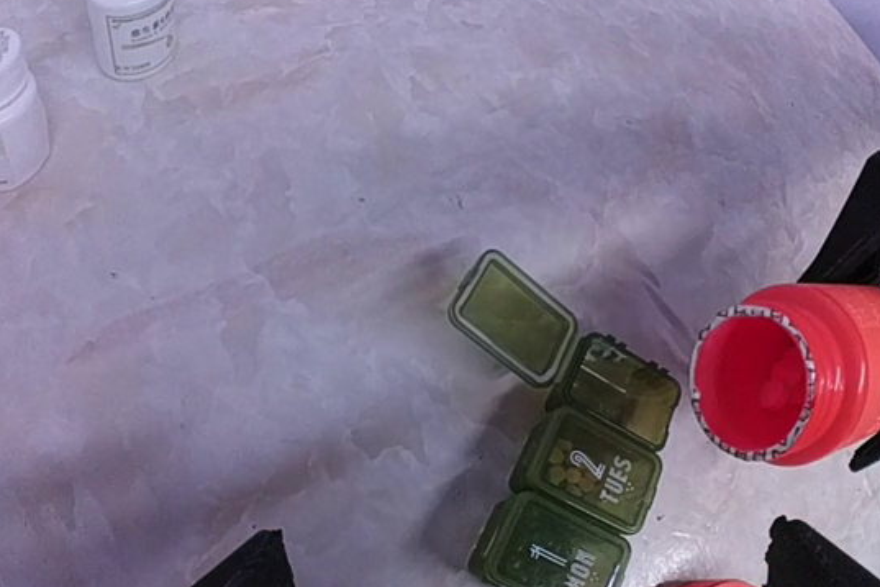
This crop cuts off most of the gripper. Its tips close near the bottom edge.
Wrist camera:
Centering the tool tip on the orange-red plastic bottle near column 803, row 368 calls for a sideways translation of 3 in right.
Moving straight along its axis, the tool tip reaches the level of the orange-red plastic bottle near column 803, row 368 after 2 in.
